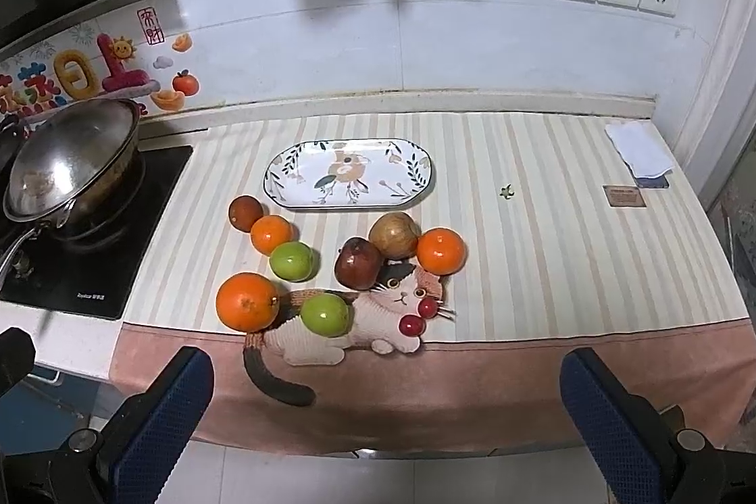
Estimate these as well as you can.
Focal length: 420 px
Query: Viewing this image upside down (turned, not mirrored), which side of the orange seen at (248, 300) is the black stove seen at (86, 270) on, right or left?
Result: right
Query: If the image were rotated 180 degrees, which side of the orange seen at (248, 300) would the black stove seen at (86, 270) be on, right or left?
Result: right
